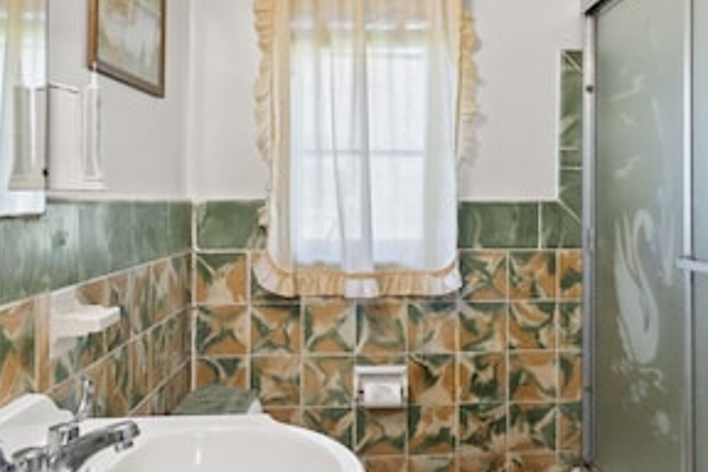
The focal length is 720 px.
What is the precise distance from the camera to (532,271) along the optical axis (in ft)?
7.00

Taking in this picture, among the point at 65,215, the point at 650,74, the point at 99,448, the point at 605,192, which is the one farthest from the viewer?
the point at 605,192

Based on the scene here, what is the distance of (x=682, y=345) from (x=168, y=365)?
49.4 inches

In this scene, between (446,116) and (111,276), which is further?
(446,116)

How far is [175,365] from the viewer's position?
201cm

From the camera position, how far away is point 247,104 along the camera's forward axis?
2149 mm

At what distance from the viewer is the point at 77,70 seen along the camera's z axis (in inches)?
55.0

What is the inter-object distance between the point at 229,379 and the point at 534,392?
0.89 meters

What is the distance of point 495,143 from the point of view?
2.14 metres

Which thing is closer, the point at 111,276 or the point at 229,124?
the point at 111,276

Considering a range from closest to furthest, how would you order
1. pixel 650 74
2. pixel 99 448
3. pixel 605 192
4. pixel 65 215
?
1. pixel 99 448
2. pixel 65 215
3. pixel 650 74
4. pixel 605 192

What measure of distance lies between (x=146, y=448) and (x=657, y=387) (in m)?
1.10

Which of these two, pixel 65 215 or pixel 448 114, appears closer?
pixel 65 215

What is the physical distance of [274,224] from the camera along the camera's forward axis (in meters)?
2.08

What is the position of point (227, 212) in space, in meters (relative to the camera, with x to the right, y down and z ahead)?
(-0.35, -0.07, 2.16)

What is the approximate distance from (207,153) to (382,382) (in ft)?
2.74

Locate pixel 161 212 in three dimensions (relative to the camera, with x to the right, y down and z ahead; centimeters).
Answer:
(-47, -6, 188)

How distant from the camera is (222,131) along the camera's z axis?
2.16 metres

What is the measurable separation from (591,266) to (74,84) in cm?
145

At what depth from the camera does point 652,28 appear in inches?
64.3

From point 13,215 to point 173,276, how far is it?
0.88m

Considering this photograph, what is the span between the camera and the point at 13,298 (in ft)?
3.70

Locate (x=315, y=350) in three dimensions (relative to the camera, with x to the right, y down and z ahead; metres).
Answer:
(-0.10, 0.33, 2.14)
